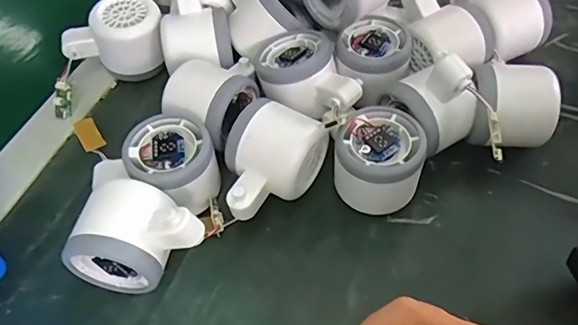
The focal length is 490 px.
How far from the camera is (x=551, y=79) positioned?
340mm

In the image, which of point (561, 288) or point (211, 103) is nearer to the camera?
point (561, 288)

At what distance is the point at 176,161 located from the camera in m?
0.33

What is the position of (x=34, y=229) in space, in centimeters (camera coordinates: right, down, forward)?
(-18.2, 4.8, 35.1)

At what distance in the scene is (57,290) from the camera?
1.057 ft

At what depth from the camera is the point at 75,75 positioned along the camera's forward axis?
42.5cm

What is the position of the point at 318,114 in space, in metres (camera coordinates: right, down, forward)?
(0.022, -0.036, 0.371)

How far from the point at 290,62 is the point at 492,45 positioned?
0.533ft

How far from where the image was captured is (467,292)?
0.31 meters

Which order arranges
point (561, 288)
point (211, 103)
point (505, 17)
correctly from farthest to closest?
point (505, 17) > point (211, 103) > point (561, 288)

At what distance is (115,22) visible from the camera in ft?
1.31

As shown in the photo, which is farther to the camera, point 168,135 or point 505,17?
point 505,17

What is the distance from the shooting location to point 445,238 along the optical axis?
13.11 inches

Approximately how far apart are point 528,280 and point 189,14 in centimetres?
31.3

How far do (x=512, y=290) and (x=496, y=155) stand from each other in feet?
0.28

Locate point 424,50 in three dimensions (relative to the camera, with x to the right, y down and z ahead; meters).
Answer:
(0.106, -0.087, 0.382)

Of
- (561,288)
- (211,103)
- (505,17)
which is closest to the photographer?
(561,288)

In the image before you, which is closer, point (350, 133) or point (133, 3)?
point (350, 133)

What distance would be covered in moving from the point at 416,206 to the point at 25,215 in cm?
28.3

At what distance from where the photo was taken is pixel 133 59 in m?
0.41

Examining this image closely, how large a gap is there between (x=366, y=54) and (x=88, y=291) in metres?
0.26

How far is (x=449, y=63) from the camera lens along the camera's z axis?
0.32 m

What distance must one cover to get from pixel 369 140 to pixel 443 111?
5.6cm
